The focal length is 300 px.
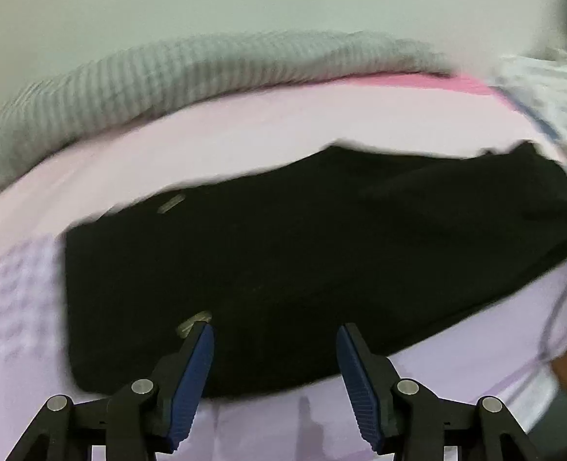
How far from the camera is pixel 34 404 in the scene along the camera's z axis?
0.160m

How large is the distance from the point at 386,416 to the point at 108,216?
300 millimetres

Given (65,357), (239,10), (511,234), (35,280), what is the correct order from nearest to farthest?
(65,357) → (35,280) → (511,234) → (239,10)

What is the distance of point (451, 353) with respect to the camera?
0.207 meters

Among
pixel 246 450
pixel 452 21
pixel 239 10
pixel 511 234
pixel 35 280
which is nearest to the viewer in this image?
pixel 246 450

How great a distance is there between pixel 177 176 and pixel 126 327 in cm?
19.2

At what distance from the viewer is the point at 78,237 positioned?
25.5 centimetres

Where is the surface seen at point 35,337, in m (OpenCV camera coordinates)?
(-0.235, 0.097, 0.200)

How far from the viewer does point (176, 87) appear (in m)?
0.378

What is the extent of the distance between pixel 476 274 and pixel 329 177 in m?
0.186

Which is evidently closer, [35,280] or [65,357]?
[65,357]

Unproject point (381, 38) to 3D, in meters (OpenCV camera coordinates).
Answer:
(0.207, -0.403, 0.511)

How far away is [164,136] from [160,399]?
0.389 meters

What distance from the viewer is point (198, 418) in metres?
0.175

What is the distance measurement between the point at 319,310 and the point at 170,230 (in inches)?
5.97

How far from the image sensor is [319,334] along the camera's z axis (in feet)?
0.710

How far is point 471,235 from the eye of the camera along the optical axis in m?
0.284

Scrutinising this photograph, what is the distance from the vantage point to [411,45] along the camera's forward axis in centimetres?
52.2

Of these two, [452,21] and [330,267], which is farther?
[452,21]

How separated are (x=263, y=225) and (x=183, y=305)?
0.343 ft

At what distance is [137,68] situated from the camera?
1.169 ft

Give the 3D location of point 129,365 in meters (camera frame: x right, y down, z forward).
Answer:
(-0.115, 0.099, 0.187)

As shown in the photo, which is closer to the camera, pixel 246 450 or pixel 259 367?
pixel 246 450
